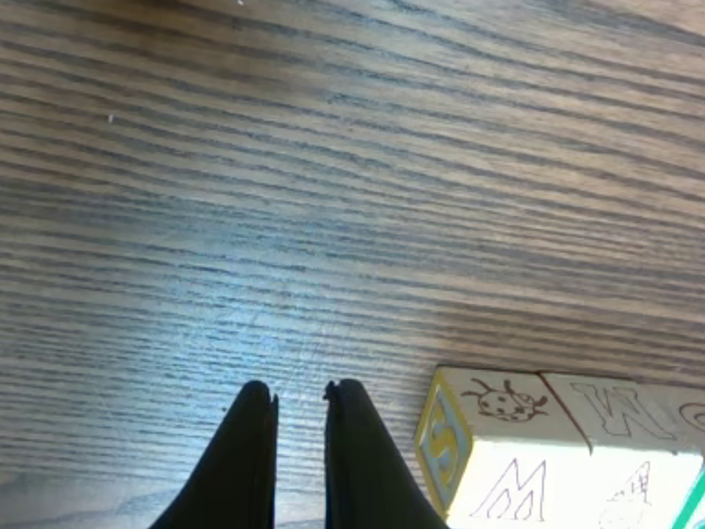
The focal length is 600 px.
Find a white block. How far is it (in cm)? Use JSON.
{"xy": [500, 445], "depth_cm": 13.9}
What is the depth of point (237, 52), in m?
0.129
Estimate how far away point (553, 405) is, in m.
0.155
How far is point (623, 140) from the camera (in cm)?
14.3
